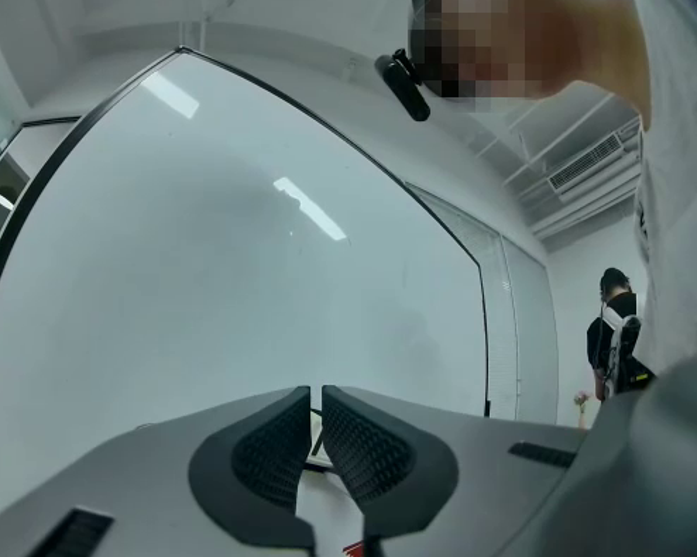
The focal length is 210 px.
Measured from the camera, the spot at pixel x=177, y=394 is 14.2 centimeters away.
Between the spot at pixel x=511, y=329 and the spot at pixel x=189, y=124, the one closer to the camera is the spot at pixel x=189, y=124.
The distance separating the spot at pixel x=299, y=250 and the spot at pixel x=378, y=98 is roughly 207.5 centimeters.
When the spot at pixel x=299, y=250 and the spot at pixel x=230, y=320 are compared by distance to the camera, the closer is the spot at pixel x=230, y=320.
